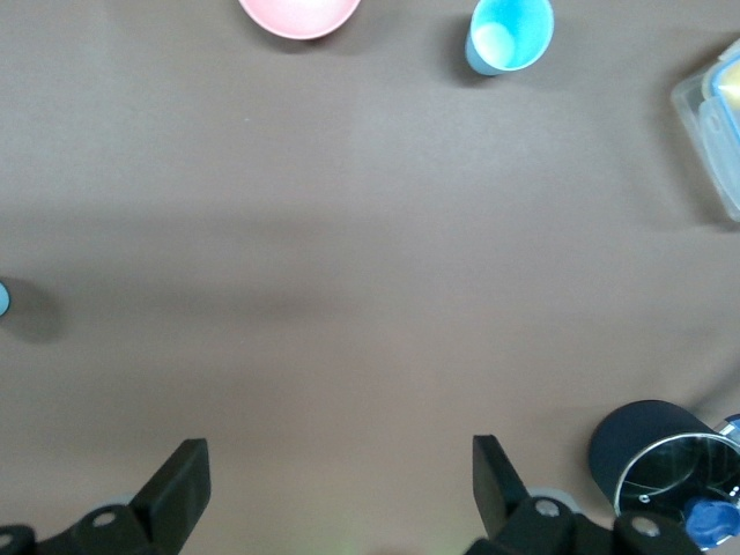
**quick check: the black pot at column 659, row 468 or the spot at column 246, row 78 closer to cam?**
The spot at column 246, row 78

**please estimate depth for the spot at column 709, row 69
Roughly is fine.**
About 45cm

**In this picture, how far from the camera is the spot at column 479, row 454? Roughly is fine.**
About 14cm

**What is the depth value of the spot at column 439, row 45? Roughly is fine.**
About 50cm

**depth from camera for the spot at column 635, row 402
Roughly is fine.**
About 60cm

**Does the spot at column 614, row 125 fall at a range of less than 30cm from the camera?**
No

